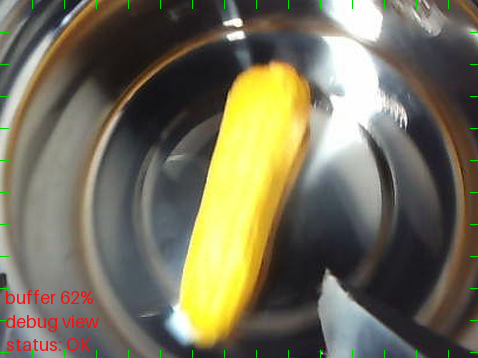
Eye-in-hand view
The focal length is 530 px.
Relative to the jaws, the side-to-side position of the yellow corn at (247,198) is 3.7 cm to the right.
